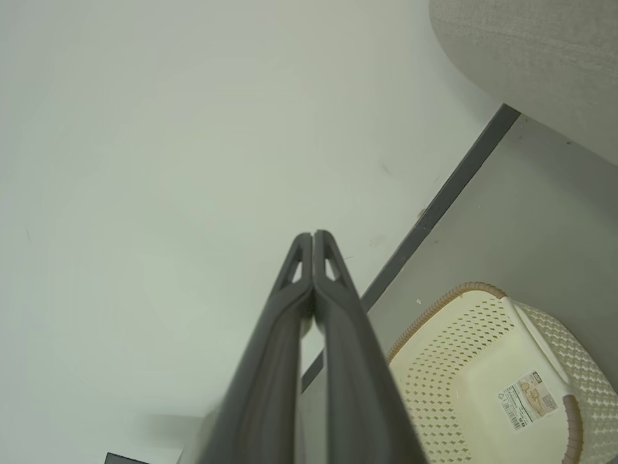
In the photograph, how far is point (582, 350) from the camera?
0.37m

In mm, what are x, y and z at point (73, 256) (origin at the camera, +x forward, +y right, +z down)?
(660, -511, 53)

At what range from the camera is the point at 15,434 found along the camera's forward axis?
120.8 cm

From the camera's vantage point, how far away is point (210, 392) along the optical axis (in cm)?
111.8

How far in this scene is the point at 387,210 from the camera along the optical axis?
682 millimetres

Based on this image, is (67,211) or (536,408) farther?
(67,211)

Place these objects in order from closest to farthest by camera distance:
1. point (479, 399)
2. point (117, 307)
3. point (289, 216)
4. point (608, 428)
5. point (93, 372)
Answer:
point (608, 428)
point (479, 399)
point (289, 216)
point (117, 307)
point (93, 372)

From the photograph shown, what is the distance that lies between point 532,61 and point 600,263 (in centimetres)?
34.1

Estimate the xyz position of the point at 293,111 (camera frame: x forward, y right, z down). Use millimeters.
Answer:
(526, -27, -199)

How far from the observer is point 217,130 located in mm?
531

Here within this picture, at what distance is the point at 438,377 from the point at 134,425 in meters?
1.24

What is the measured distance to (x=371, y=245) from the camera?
74.4 centimetres

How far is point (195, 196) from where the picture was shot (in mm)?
606

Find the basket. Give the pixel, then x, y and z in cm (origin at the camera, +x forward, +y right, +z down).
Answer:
(464, 361), at (54.4, 26.2, 21.9)

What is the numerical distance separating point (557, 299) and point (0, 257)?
102.5 centimetres

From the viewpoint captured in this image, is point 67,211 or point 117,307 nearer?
point 67,211

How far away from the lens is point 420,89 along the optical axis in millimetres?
528

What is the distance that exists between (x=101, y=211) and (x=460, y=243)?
0.71 metres
